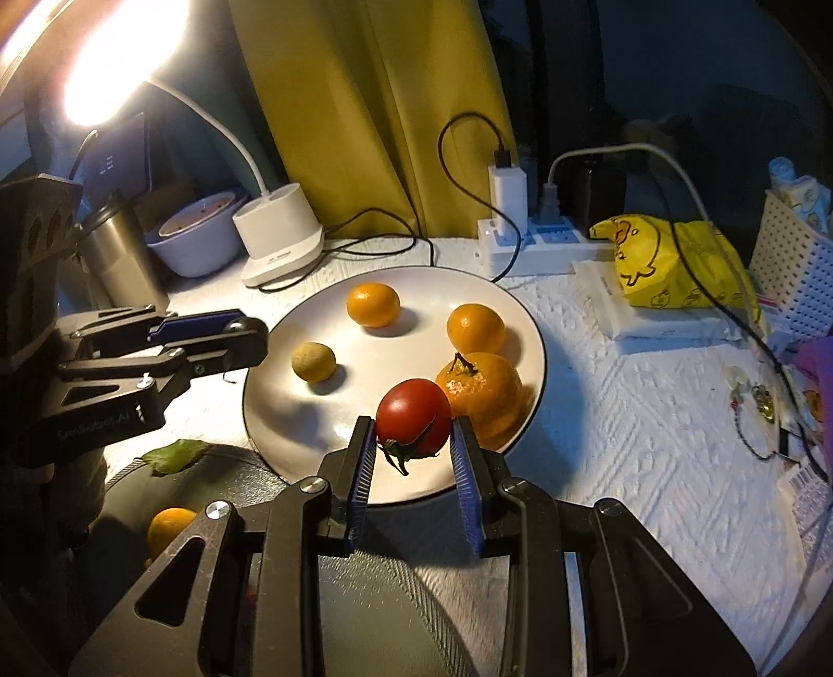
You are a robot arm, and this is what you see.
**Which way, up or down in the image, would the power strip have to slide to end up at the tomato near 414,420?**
down

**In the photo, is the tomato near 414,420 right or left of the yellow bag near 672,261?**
left

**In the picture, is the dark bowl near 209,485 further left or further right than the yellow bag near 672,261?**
left

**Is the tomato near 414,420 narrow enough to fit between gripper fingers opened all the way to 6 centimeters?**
yes

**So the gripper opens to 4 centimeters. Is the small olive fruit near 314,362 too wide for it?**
no

